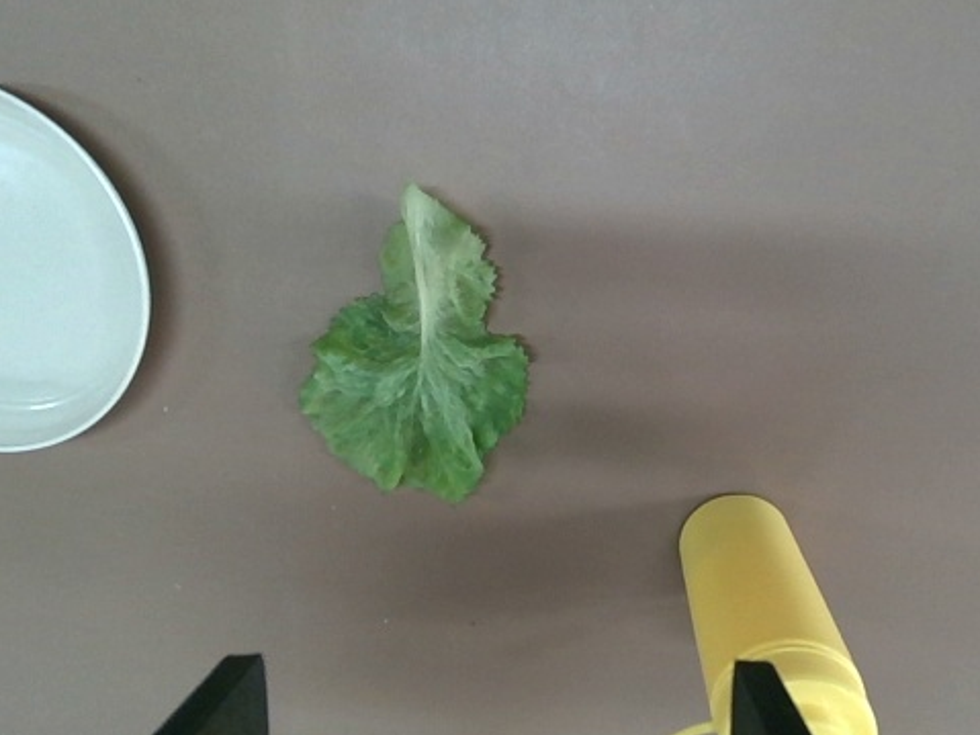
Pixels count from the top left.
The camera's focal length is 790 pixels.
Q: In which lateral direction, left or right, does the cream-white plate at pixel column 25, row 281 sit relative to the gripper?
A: left
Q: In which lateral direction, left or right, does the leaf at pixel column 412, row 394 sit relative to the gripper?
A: left
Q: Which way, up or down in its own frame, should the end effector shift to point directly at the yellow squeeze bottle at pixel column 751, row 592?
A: The gripper should go down.
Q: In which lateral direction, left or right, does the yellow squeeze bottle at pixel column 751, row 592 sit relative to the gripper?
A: right
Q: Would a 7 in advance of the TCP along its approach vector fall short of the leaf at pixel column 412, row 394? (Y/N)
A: Y
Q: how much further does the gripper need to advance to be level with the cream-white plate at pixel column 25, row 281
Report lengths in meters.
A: About 0.279 m.
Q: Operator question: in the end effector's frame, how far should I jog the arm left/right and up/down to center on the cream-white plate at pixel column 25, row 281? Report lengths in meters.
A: You'd move 0.278 m to the left and 0.089 m up.
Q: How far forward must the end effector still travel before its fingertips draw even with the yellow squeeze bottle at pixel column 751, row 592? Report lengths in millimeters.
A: Looks like 190 mm.
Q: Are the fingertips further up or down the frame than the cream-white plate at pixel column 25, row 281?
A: In the frame, the fingertips appear further down.
